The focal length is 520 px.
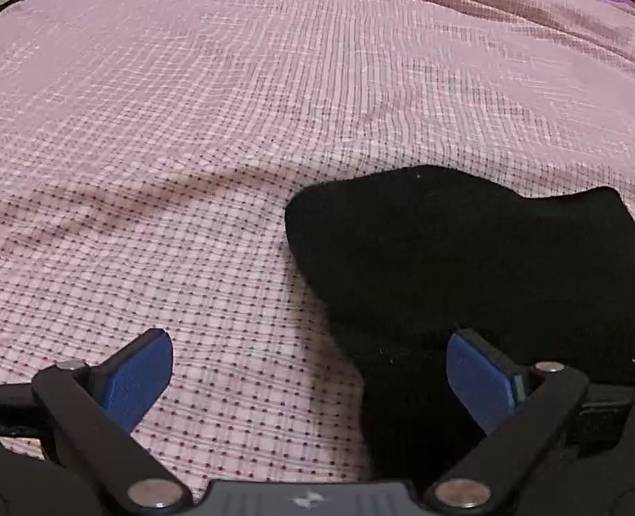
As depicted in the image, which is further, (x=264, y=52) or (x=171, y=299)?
(x=264, y=52)

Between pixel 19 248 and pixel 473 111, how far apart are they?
16.25 inches

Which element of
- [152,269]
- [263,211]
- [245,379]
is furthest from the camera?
[263,211]

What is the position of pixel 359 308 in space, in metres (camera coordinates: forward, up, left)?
(0.251, -0.024, -0.020)

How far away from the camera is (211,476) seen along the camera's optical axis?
0.672 ft

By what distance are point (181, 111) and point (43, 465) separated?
379 millimetres

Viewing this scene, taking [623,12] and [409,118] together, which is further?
[623,12]

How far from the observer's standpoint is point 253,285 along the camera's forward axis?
28.6cm

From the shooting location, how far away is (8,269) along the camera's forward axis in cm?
26.5

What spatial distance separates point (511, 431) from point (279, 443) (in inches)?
6.31

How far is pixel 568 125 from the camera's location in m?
0.497

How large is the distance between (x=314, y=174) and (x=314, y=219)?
0.061 metres

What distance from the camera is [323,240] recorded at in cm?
28.4

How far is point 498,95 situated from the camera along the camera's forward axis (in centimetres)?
51.9

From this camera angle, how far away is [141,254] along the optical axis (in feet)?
0.965

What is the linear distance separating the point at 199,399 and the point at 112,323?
0.065m

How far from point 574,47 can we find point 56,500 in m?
0.913

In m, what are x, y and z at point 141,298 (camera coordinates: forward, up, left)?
(0.267, -0.022, 0.094)

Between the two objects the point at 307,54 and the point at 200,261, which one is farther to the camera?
the point at 307,54

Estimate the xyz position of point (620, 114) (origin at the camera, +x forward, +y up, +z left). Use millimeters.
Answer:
(558, 174, -383)

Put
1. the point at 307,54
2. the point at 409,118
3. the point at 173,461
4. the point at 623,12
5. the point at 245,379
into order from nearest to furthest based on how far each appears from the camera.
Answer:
the point at 173,461 < the point at 245,379 < the point at 409,118 < the point at 307,54 < the point at 623,12

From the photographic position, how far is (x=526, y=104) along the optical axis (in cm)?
51.8

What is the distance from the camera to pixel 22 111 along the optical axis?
372 millimetres
